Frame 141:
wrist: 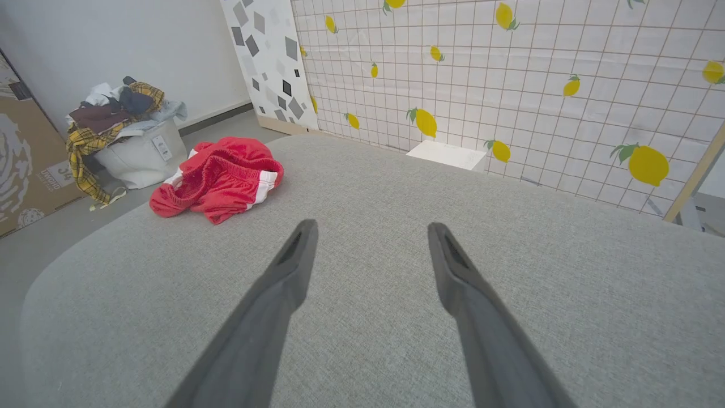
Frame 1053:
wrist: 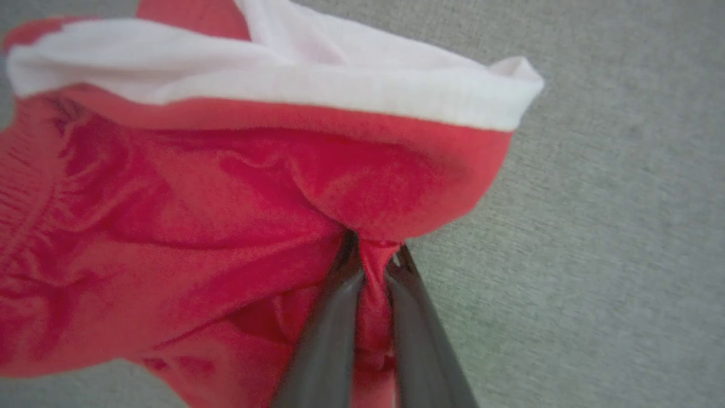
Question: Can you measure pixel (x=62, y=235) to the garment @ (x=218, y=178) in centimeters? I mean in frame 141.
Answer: 126.5cm

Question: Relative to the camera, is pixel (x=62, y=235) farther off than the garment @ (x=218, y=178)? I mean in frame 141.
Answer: yes

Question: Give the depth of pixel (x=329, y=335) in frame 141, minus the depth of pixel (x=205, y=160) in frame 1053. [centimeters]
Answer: 11.5cm

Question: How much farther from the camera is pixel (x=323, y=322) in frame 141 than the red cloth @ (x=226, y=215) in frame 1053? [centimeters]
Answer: 12.6cm

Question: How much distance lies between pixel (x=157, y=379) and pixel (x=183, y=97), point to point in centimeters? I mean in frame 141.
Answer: 190.5cm

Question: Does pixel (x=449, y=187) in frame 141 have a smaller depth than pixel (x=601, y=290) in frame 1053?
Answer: no

